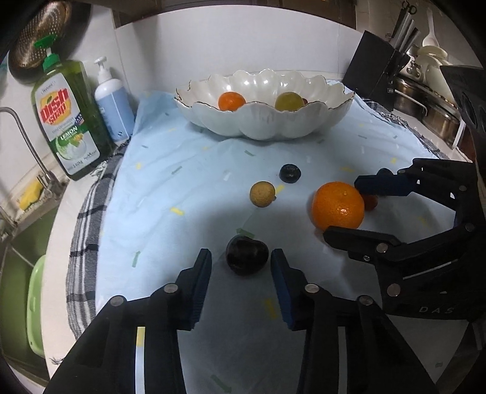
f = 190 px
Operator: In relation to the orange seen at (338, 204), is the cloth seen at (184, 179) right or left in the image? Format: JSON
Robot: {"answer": "left"}
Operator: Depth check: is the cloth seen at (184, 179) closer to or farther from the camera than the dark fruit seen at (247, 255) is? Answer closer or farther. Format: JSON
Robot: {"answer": "farther"}
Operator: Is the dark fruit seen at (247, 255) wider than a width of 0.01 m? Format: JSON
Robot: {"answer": true}
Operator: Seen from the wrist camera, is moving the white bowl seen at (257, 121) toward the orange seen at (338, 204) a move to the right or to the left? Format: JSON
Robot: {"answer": "right"}
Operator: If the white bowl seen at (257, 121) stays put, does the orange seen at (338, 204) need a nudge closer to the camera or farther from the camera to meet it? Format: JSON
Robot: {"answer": "farther"}
